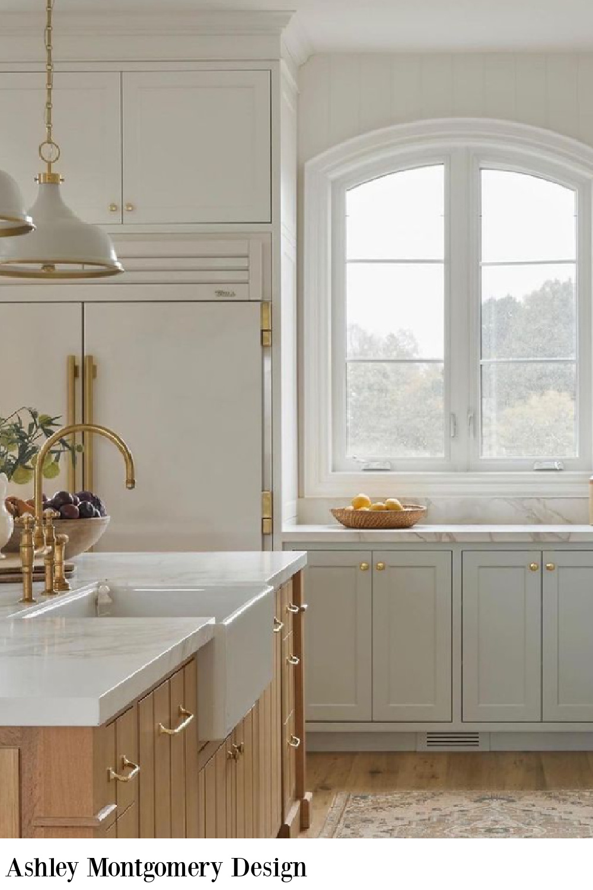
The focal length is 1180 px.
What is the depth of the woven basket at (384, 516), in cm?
454.7
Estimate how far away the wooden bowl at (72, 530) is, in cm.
293.4
